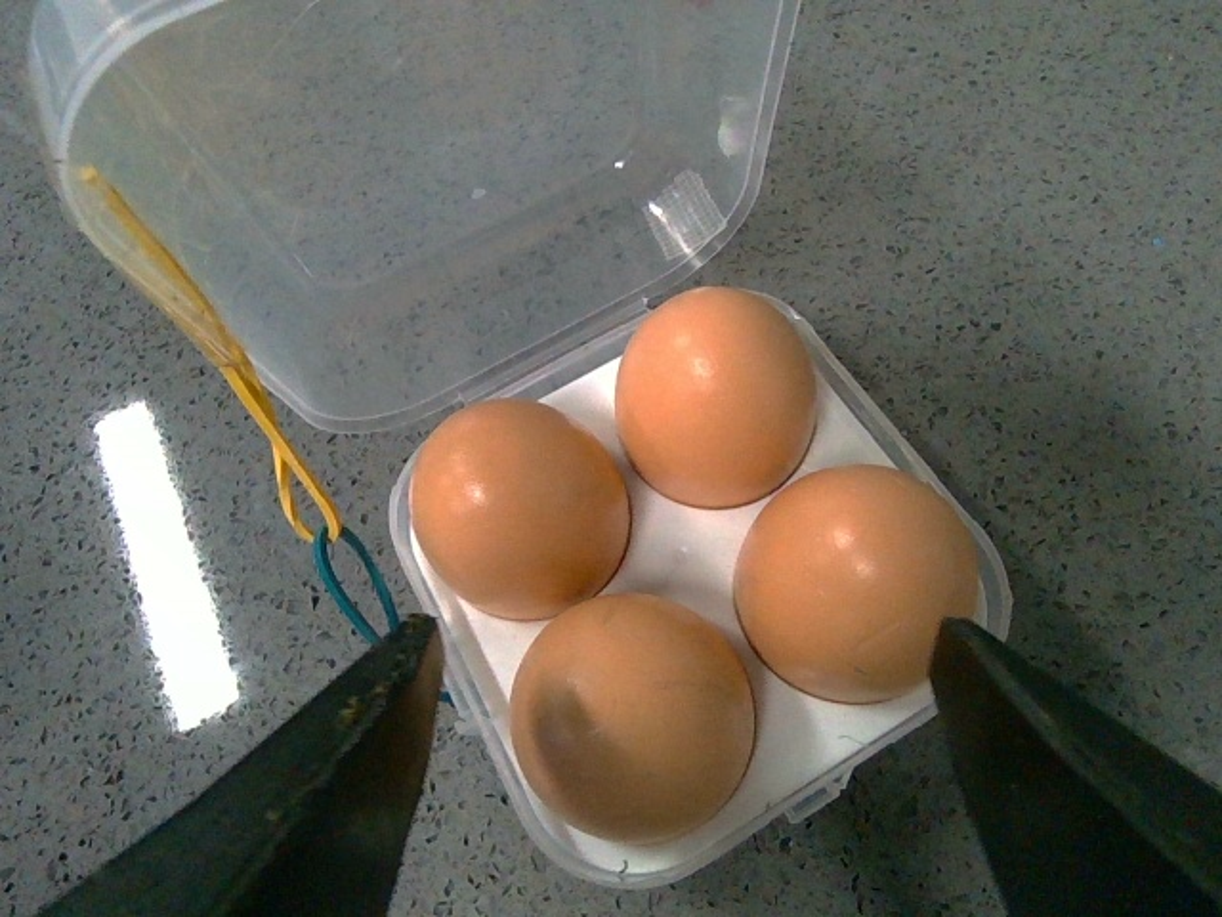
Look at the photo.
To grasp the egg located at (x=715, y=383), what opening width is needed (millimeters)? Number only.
39
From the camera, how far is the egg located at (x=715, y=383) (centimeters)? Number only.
14.2
